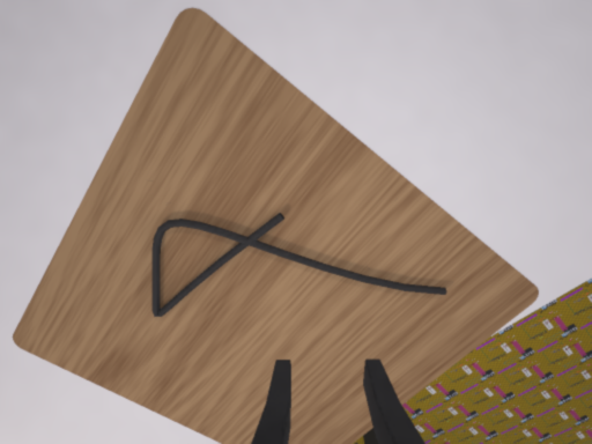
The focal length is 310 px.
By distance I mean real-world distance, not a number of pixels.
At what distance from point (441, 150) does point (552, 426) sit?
199.8 centimetres

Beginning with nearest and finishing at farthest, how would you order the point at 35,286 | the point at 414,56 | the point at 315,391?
the point at 414,56 → the point at 35,286 → the point at 315,391

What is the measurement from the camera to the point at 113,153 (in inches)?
7.78

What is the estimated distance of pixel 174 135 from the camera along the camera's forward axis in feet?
0.633

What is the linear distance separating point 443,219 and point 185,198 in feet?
0.580

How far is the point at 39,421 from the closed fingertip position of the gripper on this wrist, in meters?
0.346

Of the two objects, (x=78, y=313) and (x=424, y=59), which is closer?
(x=424, y=59)

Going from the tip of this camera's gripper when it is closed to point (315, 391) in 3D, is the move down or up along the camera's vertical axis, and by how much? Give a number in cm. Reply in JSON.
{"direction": "down", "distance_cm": 9.8}

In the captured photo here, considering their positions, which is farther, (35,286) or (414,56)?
(35,286)

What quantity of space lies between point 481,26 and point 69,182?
0.878ft

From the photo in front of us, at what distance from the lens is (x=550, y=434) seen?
4.925ft

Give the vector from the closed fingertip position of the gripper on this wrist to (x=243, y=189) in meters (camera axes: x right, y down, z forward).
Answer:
(-0.046, -0.076, 0.095)

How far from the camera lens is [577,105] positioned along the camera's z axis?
184 mm

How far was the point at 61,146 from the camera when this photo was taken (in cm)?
19.7

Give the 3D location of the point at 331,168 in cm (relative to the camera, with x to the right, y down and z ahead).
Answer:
(2.3, -3.5, 20.0)

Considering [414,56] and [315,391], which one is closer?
[414,56]

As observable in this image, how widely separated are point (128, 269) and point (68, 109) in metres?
0.114

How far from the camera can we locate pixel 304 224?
21.5 centimetres

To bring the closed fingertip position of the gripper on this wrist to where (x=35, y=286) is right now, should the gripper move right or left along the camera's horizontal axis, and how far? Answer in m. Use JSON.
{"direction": "left", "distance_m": 0.212}

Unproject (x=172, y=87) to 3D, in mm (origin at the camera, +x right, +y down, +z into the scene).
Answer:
(-73, -80, 182)

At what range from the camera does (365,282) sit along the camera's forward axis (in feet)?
0.743

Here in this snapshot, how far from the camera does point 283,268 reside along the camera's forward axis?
229mm

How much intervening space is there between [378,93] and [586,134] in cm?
13.3

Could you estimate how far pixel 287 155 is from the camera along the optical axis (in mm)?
197

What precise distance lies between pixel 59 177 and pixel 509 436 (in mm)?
2078

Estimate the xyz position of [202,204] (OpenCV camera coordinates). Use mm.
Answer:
(-63, -12, 210)

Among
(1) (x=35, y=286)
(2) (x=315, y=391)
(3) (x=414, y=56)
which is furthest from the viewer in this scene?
(2) (x=315, y=391)
